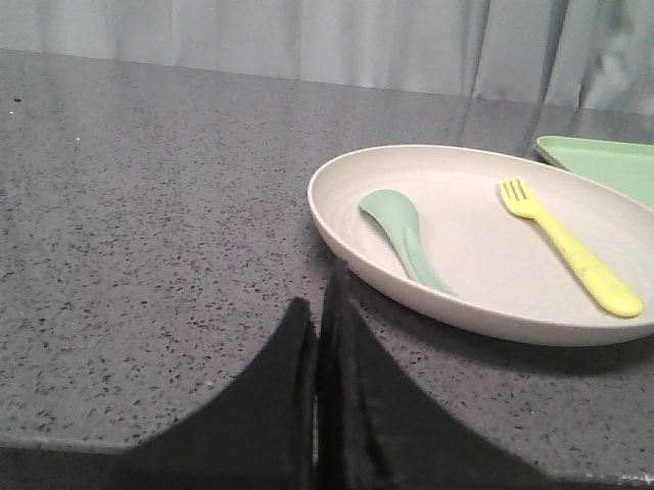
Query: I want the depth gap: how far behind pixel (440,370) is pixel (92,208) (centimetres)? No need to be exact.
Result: Around 10 cm
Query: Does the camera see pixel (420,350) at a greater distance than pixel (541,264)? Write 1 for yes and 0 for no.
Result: 0
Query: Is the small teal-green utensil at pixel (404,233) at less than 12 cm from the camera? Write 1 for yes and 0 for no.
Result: 0
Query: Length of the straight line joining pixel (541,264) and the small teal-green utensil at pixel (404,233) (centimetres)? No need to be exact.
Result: Around 9 cm
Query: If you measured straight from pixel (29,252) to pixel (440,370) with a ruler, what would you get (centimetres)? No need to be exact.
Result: Around 22 cm
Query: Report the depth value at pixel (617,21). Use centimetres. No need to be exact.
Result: Around 71 cm
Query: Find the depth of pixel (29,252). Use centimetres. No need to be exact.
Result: Around 27 cm
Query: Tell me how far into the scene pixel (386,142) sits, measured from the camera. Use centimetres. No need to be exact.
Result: Around 51 cm
